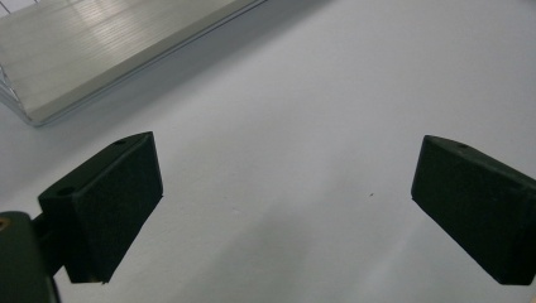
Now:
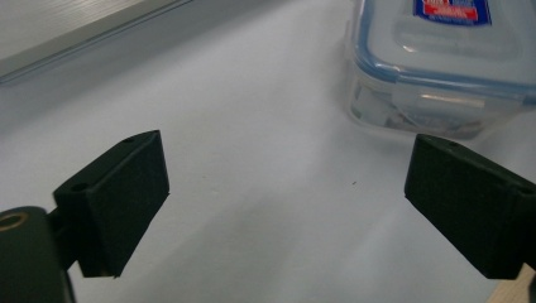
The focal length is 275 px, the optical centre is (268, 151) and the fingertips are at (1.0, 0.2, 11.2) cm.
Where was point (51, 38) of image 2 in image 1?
[84, 81]
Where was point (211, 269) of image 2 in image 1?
[236, 286]
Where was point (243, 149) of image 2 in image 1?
[261, 168]
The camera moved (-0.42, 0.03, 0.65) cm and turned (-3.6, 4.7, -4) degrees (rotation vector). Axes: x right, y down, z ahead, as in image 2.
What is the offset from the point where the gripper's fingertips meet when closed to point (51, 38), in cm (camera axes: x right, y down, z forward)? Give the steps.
Same point in image 1: (84, 81)
Lens distortion: small
Without the rotation = (84, 81) rotated by (3.6, -4.7, 4) degrees = (52, 43)
Parallax in y = 43 − 38 = 5 px, too small to triangulate
Depth by eye ≈ 17.5 cm
Right of the camera ≈ -14.0 cm
Down from the camera ≈ -7.3 cm
From the fingertips = (right, down, depth) − fingertips = (-14.0, -7.3, 17.5) − (1.0, 0.2, 11.2) = (-15.0, -7.5, 6.3) cm
Between the fingers? no
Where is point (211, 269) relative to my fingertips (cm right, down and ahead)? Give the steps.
Same point in image 1: (236, 286)
Lens distortion: small
Without the rotation = (236, 286) rotated by (3.6, -4.7, 4) degrees = (205, 264)
Parallax in x = 205 − 211 = -6 px, too small to triangulate
Depth by eye ≈ 12.5 cm
Right of the camera = (x − centre x) × depth ÷ focal length = (211 − 268) × 12.5 ÷ 275 = -2.6 cm
Down from the camera = (y − centre y) × depth ÷ focal length = (269 − 151) × 12.5 ÷ 275 = 5.4 cm
From the fingertips = (right, down, depth) − fingertips = (-2.6, 5.4, 12.5) − (1.0, 0.2, 11.2) = (-3.6, 5.2, 1.3) cm
Between the fingers? no
